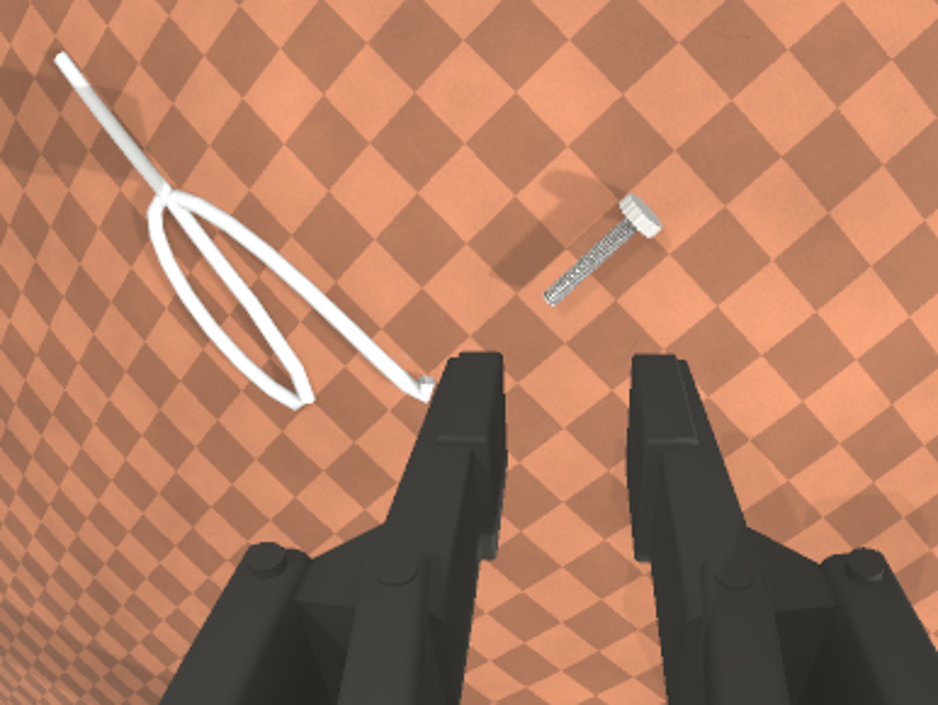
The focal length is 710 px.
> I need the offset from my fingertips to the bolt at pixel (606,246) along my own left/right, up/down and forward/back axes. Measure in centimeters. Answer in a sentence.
For the jaws to reach the bolt at pixel (606,246), they need to travel 1.0 centimeters right, 0.6 centimeters up and 6.6 centimeters forward.
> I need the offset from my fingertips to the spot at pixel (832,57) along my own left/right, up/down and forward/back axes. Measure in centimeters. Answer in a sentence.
For the jaws to reach the spot at pixel (832,57), they need to travel 6.6 centimeters right, 5.5 centimeters up and 7.0 centimeters forward.
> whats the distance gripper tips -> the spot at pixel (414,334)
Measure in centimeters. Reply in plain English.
Distance from the fingertips to the spot at pixel (414,334): 9.4 centimeters.
